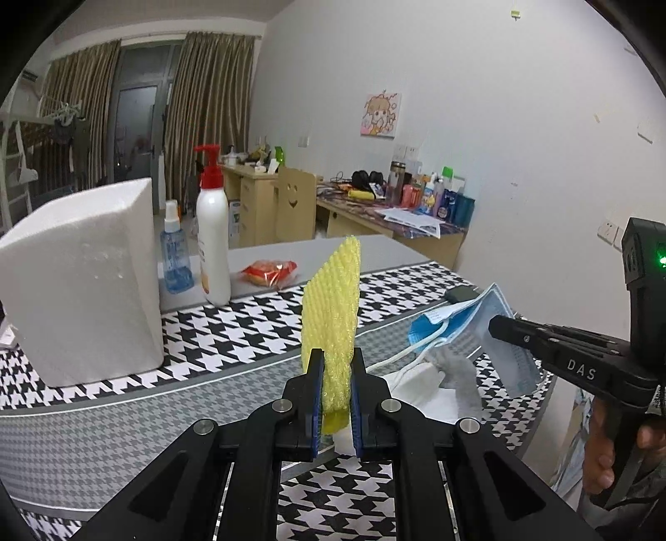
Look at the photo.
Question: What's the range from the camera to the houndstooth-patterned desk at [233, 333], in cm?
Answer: Its depth is about 27.3 cm.

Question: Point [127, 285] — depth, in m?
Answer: 0.151 m or so.

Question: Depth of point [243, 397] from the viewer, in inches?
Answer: 8.1 in, roughly.

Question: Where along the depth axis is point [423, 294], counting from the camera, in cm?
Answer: It's about 42.5 cm away.

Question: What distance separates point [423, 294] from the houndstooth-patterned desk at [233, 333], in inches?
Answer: Roughly 12.2 in in a straight line.

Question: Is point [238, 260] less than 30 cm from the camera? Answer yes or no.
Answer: No.

